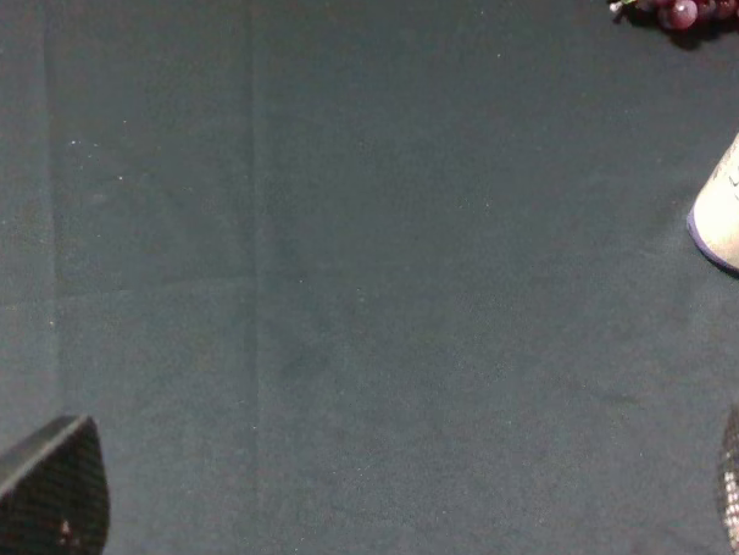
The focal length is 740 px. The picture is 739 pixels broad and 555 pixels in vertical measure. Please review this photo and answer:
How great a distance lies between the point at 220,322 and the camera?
1.232ft

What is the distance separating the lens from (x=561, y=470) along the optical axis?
1.131ft

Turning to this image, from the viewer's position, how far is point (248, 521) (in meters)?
0.329

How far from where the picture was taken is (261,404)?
1.165ft

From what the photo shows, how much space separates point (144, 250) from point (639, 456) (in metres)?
0.268

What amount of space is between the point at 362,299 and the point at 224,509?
0.399 ft

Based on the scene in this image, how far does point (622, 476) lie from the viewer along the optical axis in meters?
0.345

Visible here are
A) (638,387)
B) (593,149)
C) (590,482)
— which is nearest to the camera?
(590,482)

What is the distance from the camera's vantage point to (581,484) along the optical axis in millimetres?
342

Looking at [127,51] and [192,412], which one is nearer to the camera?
[192,412]

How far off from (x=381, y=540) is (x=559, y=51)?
0.326 meters

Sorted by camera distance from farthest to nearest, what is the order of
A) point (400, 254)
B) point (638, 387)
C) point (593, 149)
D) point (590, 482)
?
point (593, 149), point (400, 254), point (638, 387), point (590, 482)

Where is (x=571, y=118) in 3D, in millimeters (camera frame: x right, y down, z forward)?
(123, -97, 453)

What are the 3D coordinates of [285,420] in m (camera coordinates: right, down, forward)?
(-0.039, 0.067, 0.352)

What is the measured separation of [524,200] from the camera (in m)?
0.421

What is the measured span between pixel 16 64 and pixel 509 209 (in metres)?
0.311

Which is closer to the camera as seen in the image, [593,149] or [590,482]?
[590,482]

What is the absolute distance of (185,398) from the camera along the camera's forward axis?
355 millimetres

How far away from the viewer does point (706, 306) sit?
1.283 ft

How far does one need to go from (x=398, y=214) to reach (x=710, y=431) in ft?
0.626

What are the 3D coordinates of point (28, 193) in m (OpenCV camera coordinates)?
(-0.186, -0.046, 0.410)

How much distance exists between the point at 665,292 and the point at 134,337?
0.274 metres

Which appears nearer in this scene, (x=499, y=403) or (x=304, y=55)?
(x=499, y=403)
